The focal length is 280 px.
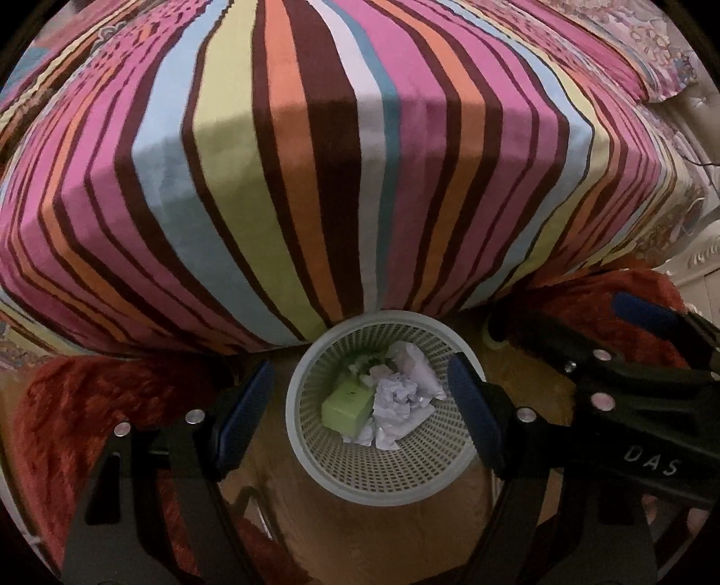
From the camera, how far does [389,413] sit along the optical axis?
0.371 m

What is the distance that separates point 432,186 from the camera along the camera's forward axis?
5.90 inches

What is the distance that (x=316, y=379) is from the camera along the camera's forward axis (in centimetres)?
36.0

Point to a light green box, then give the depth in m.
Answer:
[349,405], 0.385 m

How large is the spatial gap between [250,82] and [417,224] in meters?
0.136

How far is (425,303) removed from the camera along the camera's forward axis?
13.32 inches

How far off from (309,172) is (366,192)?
0.035 m

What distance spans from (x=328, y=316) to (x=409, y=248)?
12.5 centimetres

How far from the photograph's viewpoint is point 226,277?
0.592 feet

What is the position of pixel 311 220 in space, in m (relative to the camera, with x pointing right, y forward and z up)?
(-0.028, 0.156, 0.042)

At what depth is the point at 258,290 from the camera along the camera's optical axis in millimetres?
206

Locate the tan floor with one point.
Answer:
(396, 540)

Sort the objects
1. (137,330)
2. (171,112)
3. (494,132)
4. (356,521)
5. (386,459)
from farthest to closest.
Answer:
(356,521) > (386,459) > (137,330) > (494,132) > (171,112)

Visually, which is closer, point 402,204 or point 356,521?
point 402,204

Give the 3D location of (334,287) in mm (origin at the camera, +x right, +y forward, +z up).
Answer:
(-21, 231, 4)

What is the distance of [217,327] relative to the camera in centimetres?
24.4

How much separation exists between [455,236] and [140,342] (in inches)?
13.05

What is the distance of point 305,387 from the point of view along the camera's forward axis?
32.4 centimetres

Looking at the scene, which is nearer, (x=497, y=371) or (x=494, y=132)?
(x=494, y=132)
